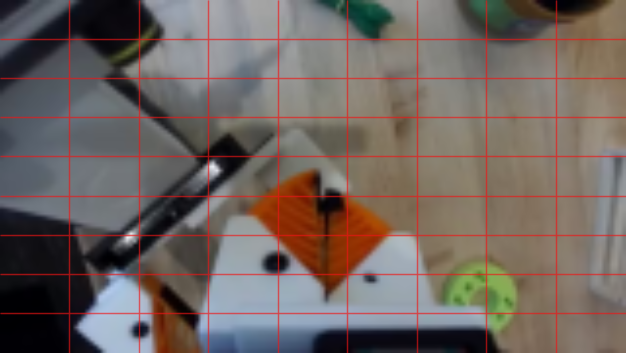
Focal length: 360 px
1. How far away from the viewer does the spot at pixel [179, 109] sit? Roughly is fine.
15 inches, roughly.
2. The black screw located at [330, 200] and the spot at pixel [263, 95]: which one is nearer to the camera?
The black screw located at [330, 200] is closest.
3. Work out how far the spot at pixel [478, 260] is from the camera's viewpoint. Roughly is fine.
It's roughly 17 inches from the lens.
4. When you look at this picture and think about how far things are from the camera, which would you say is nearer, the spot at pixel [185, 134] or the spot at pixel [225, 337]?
The spot at pixel [225, 337], by the look of it.
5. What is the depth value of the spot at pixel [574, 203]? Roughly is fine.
18 inches.
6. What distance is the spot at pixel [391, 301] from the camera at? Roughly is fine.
Roughly 5 inches.
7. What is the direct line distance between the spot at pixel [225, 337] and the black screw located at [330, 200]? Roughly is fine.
About 3 inches.
